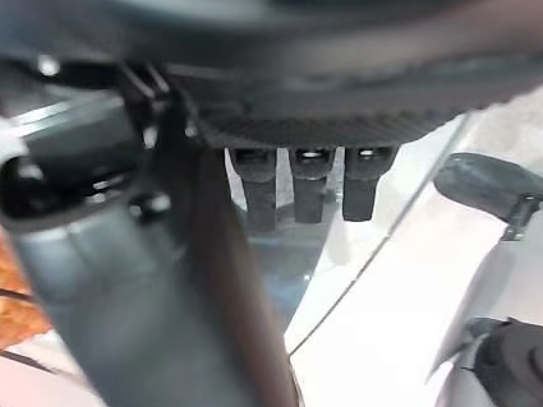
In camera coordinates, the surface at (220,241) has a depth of 6.1 centimeters.
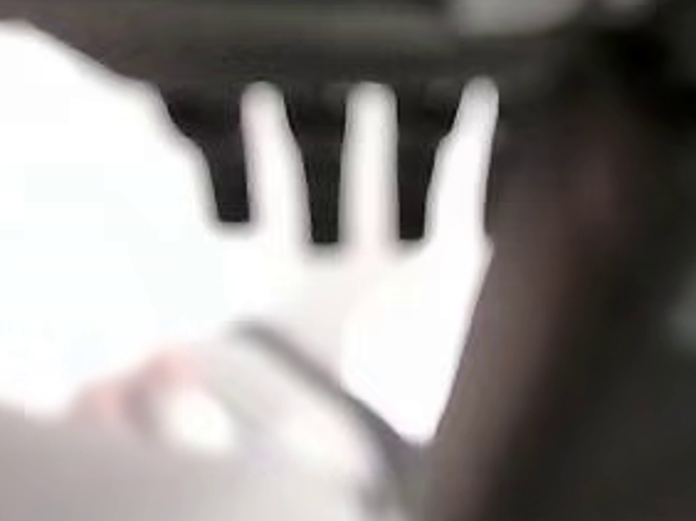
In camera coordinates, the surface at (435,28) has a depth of 4.9 centimeters.
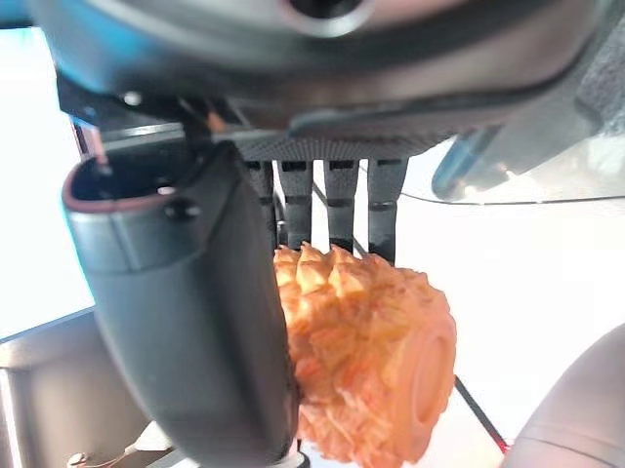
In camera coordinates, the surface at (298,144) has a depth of 7.6 centimeters.
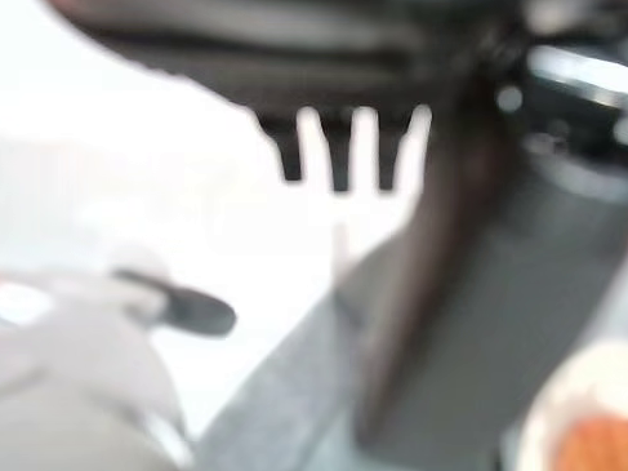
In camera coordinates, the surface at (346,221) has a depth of 63.3 centimeters.
